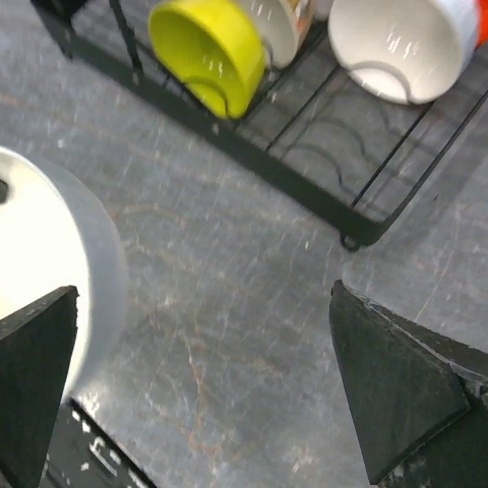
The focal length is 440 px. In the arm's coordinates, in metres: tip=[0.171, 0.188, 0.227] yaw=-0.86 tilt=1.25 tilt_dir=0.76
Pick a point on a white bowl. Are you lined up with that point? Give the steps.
White bowl: at (402, 41)
Where the gripper would land if it went straight down: (243, 362)
Error right in the image ≈ 0.147 m
Error up in the image ≈ 0.261 m
Image right, in the arm's axes = (cos(yaw), sin(yaw)) = (cos(-0.86), sin(-0.86)) = (0.652, -0.758)
Image up, in the arm's axes = (-sin(yaw), cos(yaw)) = (0.758, 0.652)
Move = error right · image right + error up · image up = 0.147 · (0.652, -0.758) + 0.261 · (0.758, 0.652) = (0.294, 0.059) m
Goal = tip + move = (0.171, 0.188) + (0.294, 0.059) = (0.465, 0.247) m
Distance to move = √(0.294² + 0.059²) = 0.300 m
Lined up (within 0.02 m)? 0.300 ≥ 0.02, so no
